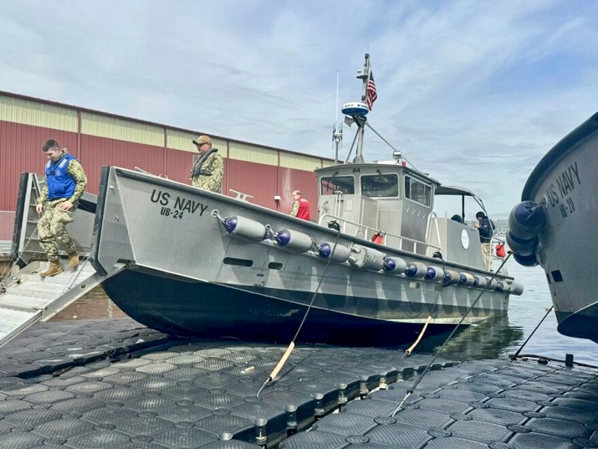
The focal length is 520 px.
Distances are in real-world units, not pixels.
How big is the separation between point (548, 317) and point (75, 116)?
1736cm

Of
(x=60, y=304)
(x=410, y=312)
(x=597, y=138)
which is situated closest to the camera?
(x=597, y=138)

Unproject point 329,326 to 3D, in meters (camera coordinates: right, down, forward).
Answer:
(0.41, 1.41, 7.33)

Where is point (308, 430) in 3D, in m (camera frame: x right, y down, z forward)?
(0.06, 1.38, 3.54)

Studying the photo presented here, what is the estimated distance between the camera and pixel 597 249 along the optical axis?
4.07m

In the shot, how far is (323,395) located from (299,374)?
0.86m

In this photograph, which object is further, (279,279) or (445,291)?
(445,291)

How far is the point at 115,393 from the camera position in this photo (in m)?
4.13

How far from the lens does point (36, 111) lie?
1855 centimetres

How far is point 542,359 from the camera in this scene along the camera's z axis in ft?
21.8

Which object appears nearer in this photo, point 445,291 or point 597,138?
point 597,138

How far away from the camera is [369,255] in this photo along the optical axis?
722 centimetres

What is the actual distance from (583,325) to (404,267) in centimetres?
362

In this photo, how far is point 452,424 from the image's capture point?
12.2 feet

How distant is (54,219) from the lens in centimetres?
524

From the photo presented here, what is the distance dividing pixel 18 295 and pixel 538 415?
486 centimetres

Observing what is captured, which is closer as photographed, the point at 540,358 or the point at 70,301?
the point at 70,301

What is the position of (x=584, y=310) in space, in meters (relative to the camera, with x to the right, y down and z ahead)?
(2.21, 0.66, 4.22)

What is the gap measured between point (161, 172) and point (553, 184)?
19.1 meters

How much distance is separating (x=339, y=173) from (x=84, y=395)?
6057 millimetres

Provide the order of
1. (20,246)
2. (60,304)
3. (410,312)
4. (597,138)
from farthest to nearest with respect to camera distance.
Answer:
(410,312), (20,246), (60,304), (597,138)

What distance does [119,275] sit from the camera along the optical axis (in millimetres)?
5403

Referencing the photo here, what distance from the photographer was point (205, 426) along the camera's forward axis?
3.44m
